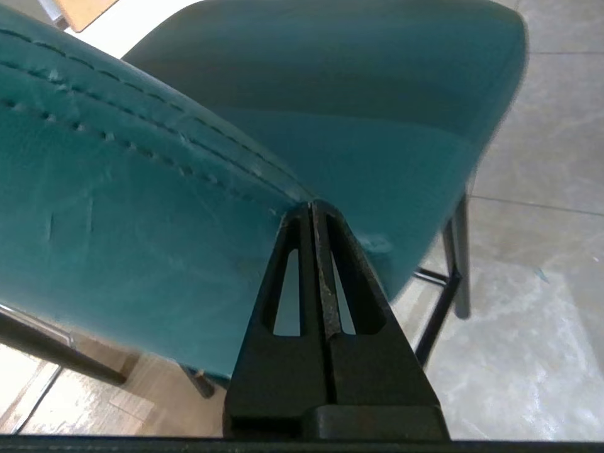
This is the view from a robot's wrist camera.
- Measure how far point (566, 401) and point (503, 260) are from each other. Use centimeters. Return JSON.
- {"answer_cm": 27.6}
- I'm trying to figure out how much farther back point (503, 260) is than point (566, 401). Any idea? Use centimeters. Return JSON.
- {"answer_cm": 17.6}
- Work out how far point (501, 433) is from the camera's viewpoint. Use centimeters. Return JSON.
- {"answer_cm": 65.9}
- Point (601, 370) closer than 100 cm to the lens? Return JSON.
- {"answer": true}
